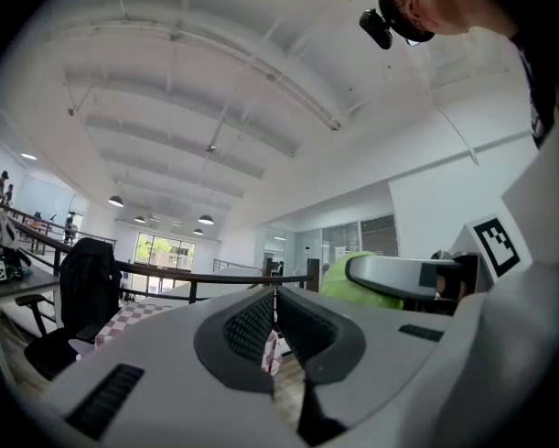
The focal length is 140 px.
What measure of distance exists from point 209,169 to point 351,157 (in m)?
3.749

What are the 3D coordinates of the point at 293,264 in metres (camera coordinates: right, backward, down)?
(0.481, -4.696, 1.404)

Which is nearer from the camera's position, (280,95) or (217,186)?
(280,95)

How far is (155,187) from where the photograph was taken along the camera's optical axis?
4.160 m

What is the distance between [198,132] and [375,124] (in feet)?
11.367

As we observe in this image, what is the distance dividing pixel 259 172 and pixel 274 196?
3.964 ft

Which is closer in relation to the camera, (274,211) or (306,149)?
(306,149)

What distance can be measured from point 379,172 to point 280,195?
2.056 m

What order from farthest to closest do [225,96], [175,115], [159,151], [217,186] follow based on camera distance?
[217,186] → [159,151] → [175,115] → [225,96]

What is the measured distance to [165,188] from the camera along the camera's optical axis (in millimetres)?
4395

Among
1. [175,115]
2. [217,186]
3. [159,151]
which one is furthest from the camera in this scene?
[217,186]

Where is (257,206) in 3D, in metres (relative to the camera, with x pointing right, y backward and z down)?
(-0.634, -3.920, -0.504)

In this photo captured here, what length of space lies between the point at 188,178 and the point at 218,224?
2.916 metres

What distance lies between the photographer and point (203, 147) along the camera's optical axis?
3.066 m

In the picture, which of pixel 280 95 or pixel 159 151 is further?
pixel 159 151

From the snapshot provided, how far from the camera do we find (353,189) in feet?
5.588

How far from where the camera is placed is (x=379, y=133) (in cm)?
144.3

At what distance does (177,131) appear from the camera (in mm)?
2399

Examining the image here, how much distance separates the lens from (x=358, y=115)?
1.705 meters

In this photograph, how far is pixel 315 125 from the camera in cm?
223.3

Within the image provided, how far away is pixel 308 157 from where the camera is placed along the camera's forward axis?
2.538 meters

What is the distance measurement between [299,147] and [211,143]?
1823 millimetres

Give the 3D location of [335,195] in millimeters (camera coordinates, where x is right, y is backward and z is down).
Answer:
(826, -1941, -416)
